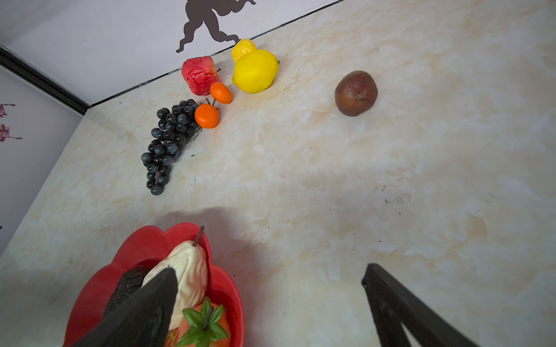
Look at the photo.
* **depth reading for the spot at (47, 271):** 37.9cm
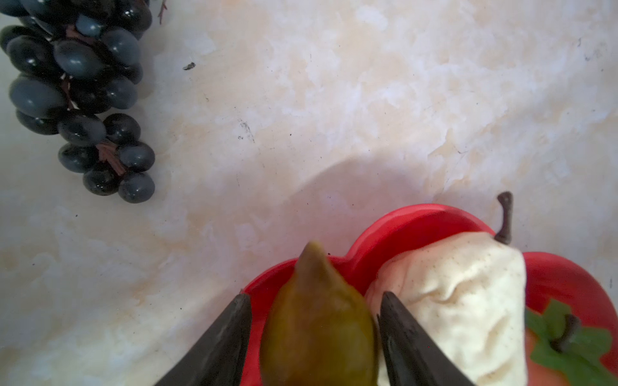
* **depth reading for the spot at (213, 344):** 6.6cm
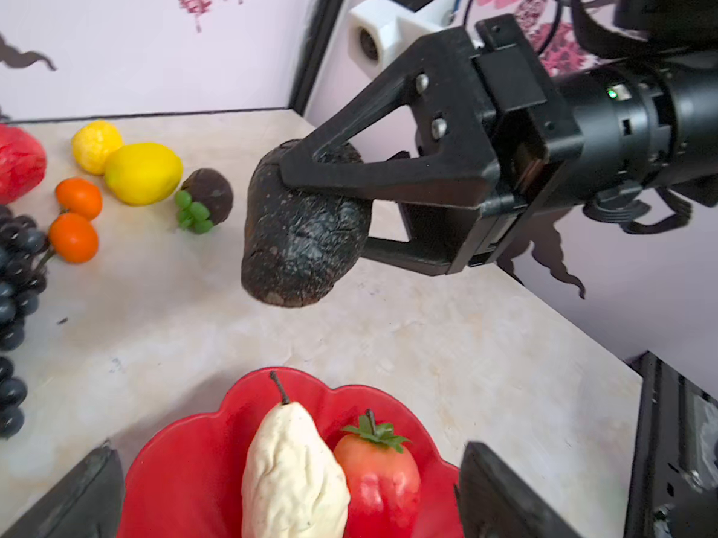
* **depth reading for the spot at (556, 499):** 41.0cm
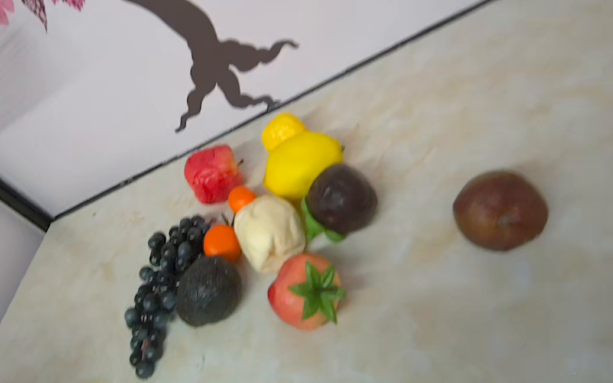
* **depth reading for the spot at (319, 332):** 35.0cm
